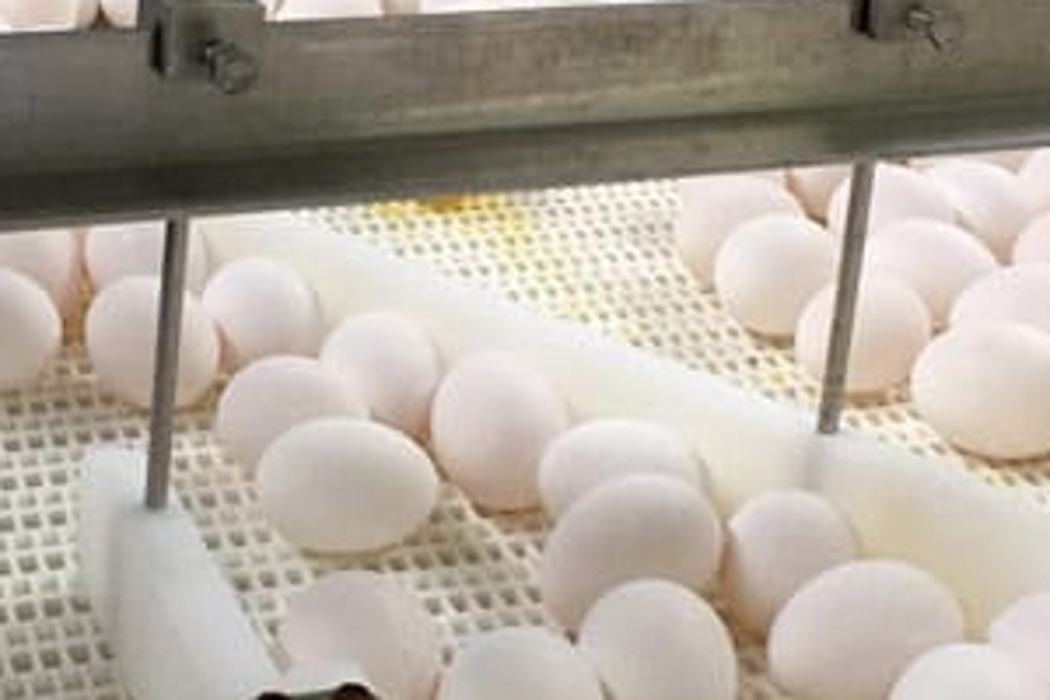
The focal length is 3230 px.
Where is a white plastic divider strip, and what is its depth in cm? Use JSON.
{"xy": [743, 439], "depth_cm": 97.9}
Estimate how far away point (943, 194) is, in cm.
115.4
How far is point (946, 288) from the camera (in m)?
1.098
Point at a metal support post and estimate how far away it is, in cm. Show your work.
Pixel: (845, 295)
Edge pixels: (827, 432), (866, 159)
Apparent size = sqrt((866 - 827)**2 + (432 - 159)**2) = 276 px
Physical size ~ 8.1 cm
Depth = focal length * physical size / apparent size = 3230 * 8.1 / 276 = 94.8 cm
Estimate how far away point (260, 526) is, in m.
0.959
